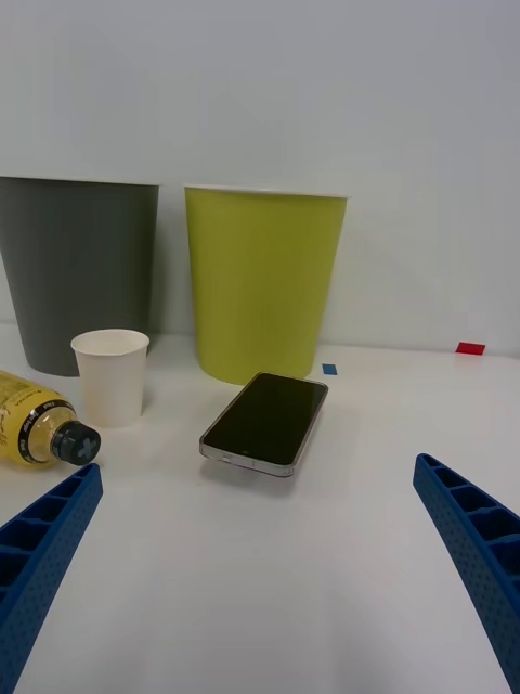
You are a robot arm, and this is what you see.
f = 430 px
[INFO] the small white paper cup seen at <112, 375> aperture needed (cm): 6.1
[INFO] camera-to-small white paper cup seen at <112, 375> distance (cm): 39.2
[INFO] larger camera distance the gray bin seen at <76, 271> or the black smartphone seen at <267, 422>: gray bin
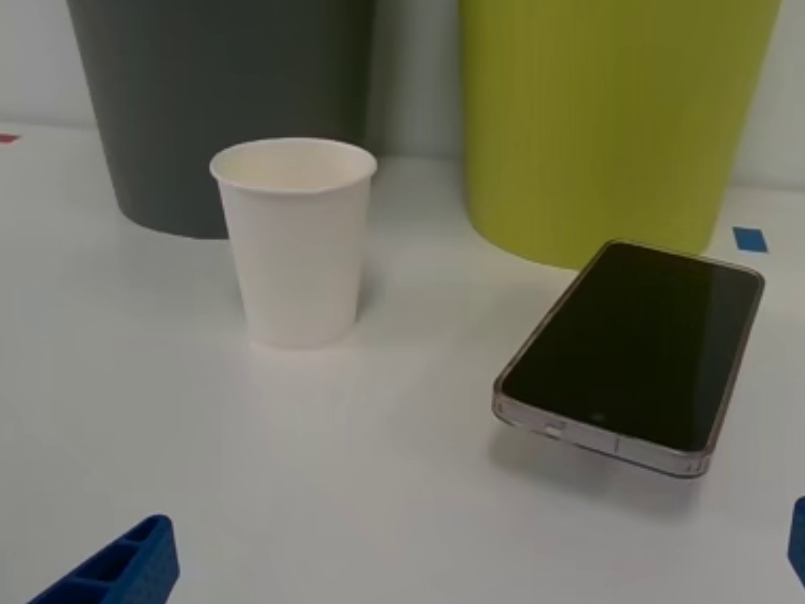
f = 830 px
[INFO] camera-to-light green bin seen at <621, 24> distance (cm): 40.7
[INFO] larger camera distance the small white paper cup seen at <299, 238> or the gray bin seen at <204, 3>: gray bin
